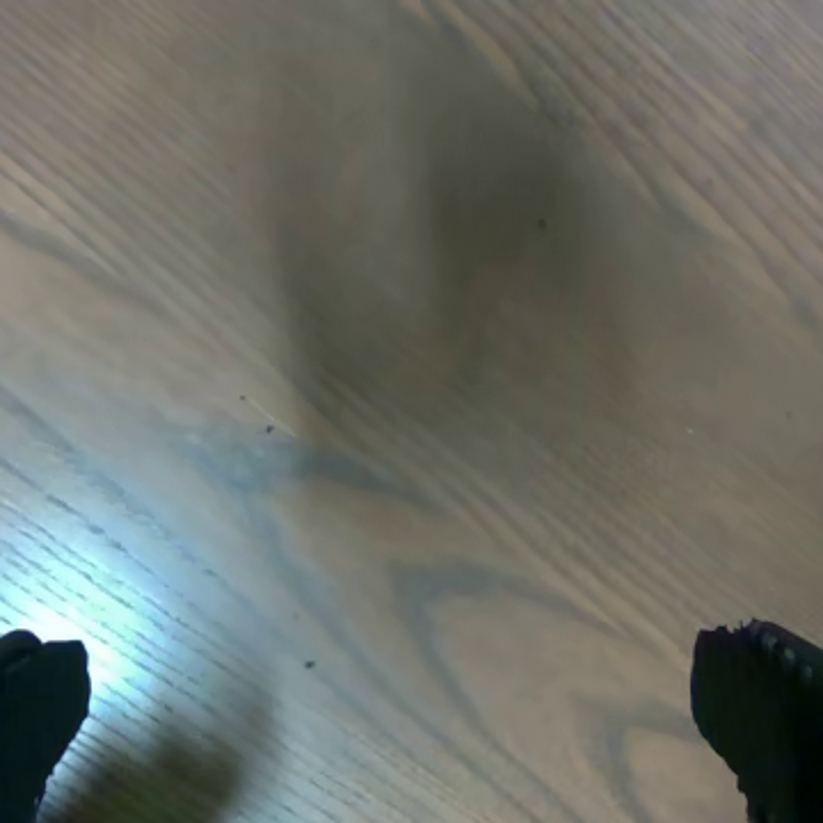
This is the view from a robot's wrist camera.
[INFO] the bright glare at pixel (110, 652) lateral displacement: 10.9 cm to the left.
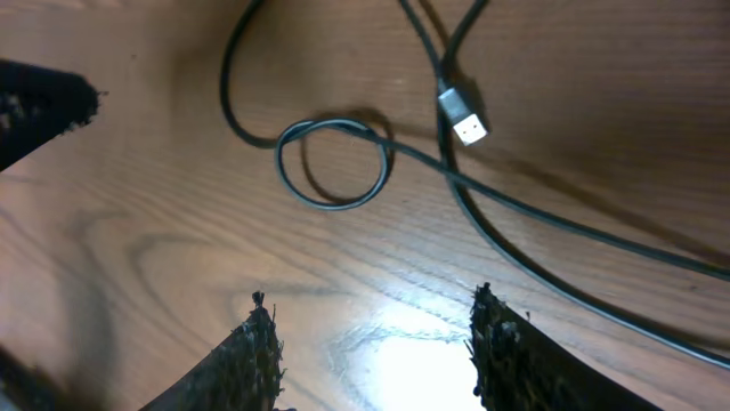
[INFO] the silver-tipped plug at pixel (464, 118) lateral displacement: 5.1 cm to the right.
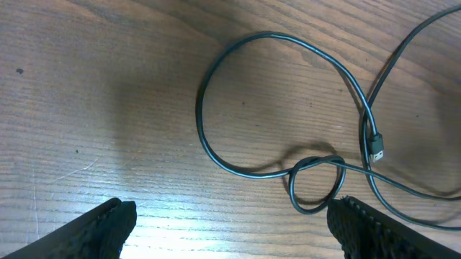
[INFO] the plug at pixel (375, 150) lateral displacement: 14.2 cm to the right.
